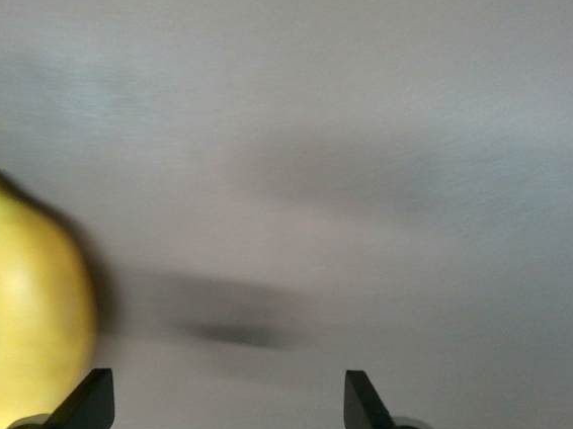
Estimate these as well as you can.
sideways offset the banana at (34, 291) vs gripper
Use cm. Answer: left by 7.9 centimeters
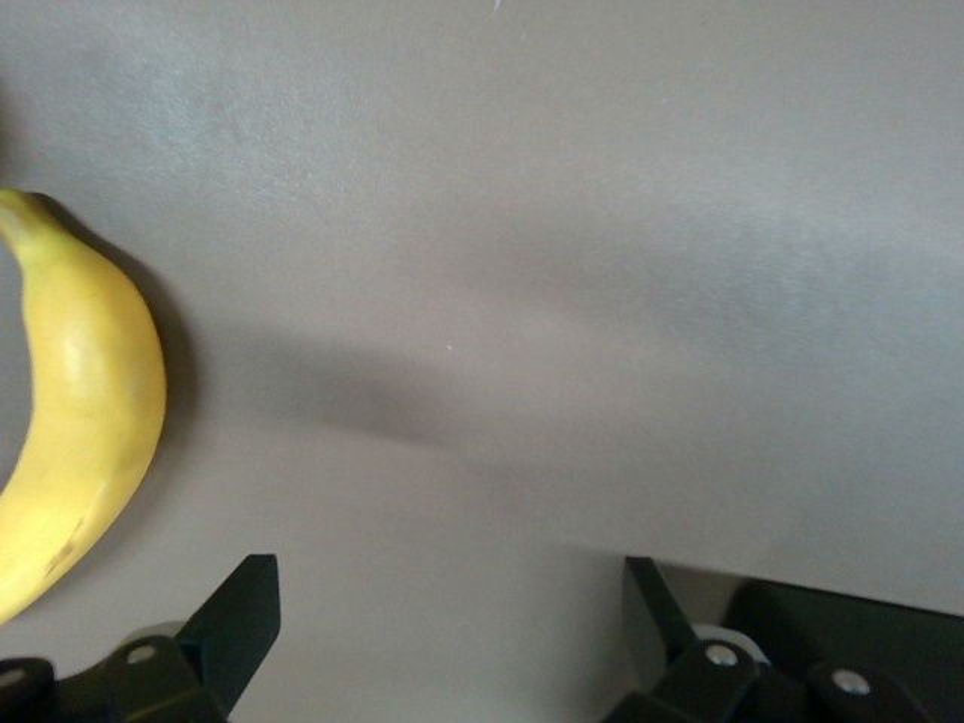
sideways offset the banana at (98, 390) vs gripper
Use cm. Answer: left by 12.1 centimeters
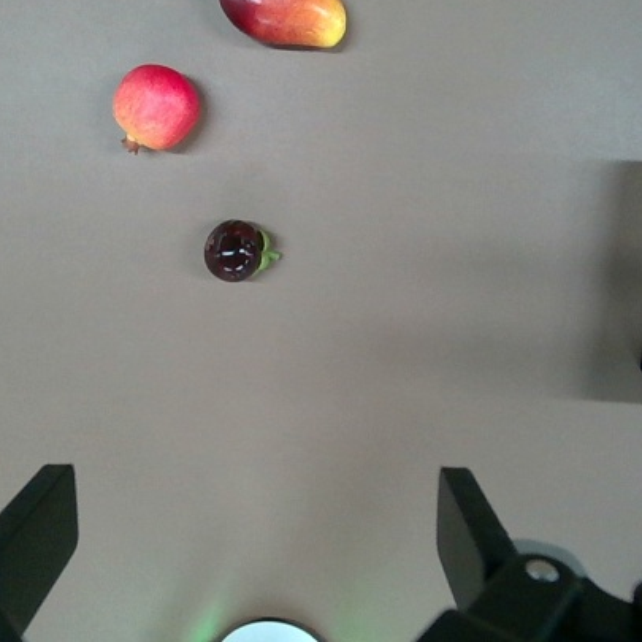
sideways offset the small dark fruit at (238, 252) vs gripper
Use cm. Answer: left by 4.5 centimeters
